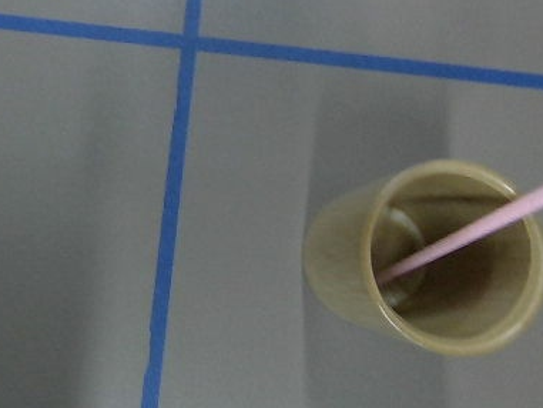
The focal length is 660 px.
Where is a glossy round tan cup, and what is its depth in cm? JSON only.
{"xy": [475, 298], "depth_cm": 31.5}
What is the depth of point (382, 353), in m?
0.39
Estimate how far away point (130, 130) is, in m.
0.41
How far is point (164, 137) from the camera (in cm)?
41.2
